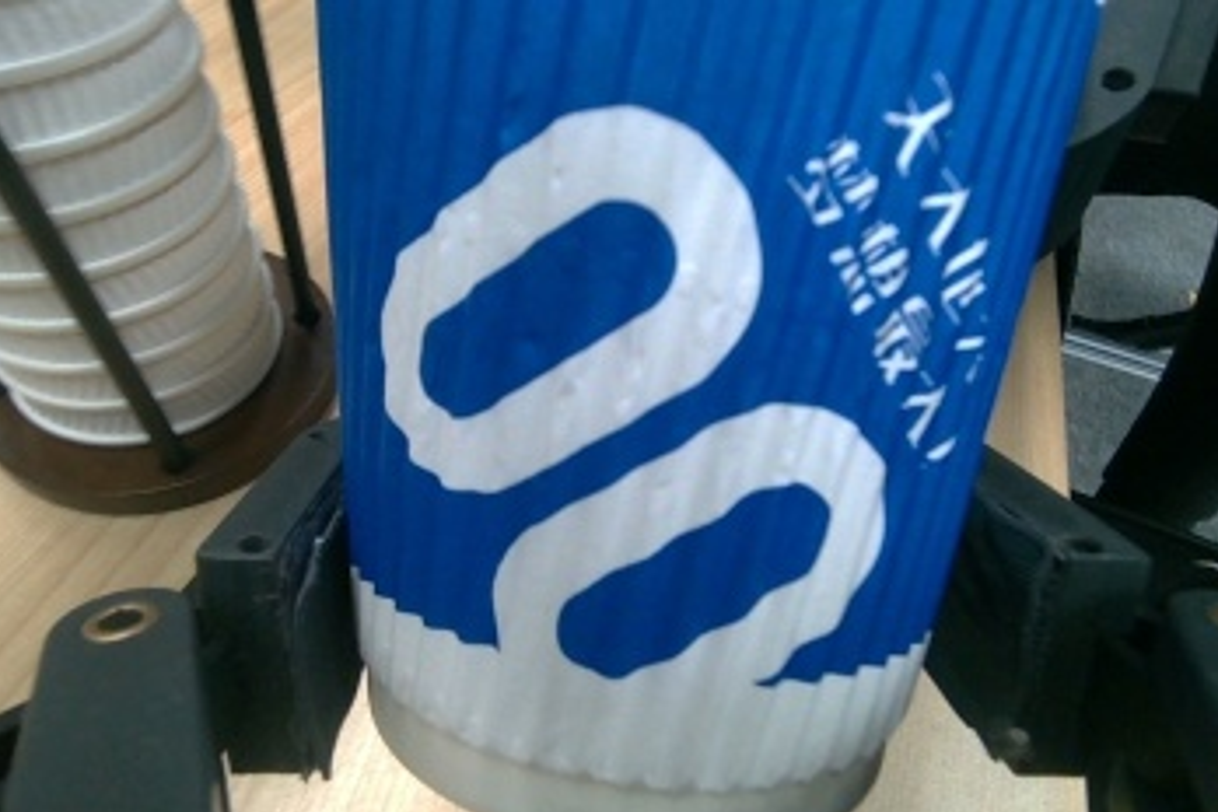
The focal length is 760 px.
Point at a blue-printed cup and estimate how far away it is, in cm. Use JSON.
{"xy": [687, 201], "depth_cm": 4.7}
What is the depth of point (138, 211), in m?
0.164
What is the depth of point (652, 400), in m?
0.052
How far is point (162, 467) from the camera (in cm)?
20.5
